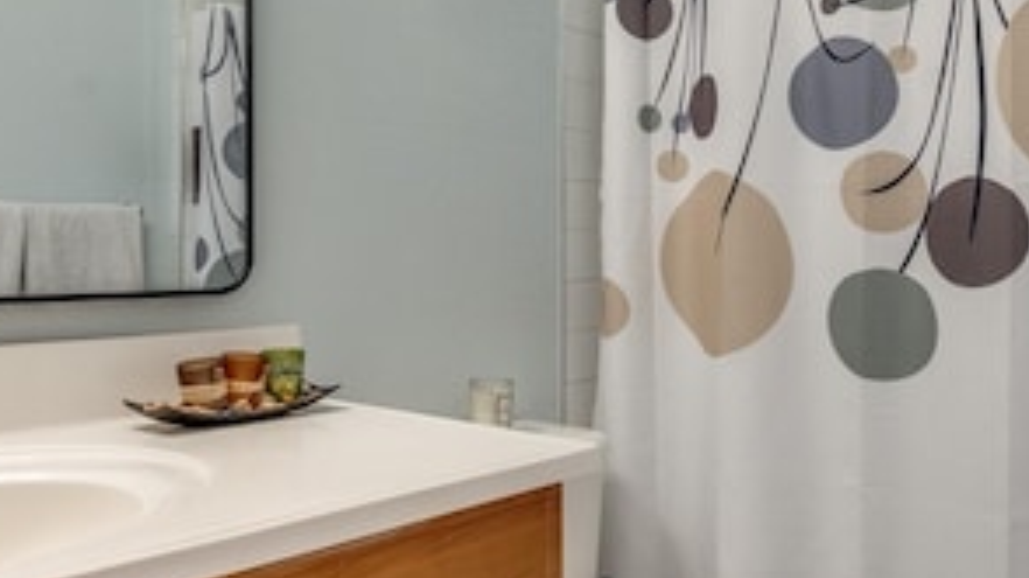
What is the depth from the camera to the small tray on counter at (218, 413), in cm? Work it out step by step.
Edge pixels: (127, 409), (339, 390)
Physical size across the line of sight ~ 22.7 cm
Size in pixels = sqrt((339 - 127)**2 + (409 - 390)**2) = 213 px
Focal length ~ 990 px
Distance = focal length * physical size / size in pixels = 990 * 22.7 / 213 = 105.5 cm
